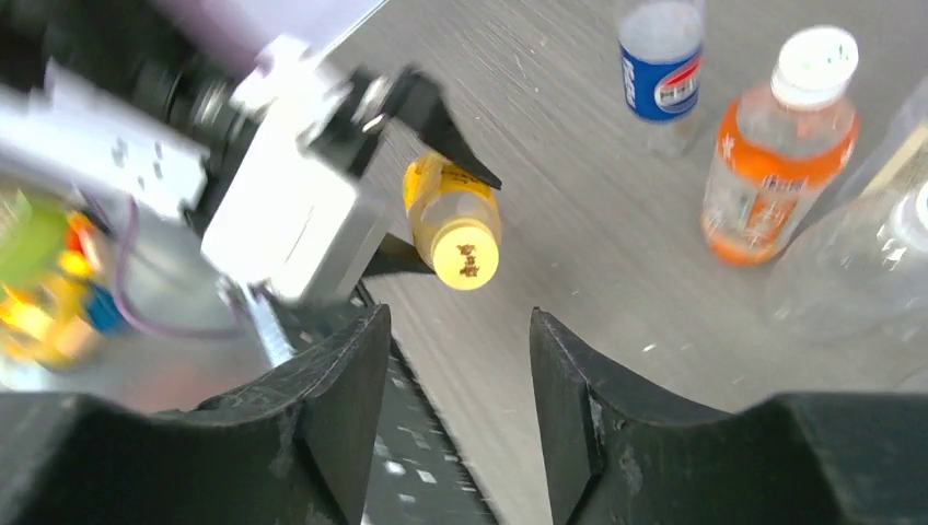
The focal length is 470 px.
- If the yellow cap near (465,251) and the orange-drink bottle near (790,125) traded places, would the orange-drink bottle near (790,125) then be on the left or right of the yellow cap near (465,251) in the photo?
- left
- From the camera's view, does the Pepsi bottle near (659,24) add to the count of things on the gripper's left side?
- no
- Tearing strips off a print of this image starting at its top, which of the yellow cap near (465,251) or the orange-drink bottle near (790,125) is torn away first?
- the orange-drink bottle
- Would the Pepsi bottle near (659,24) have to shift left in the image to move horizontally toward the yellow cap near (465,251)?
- yes
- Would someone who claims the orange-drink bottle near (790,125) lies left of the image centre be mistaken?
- yes
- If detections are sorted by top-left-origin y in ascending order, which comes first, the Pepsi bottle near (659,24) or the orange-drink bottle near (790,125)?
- the Pepsi bottle
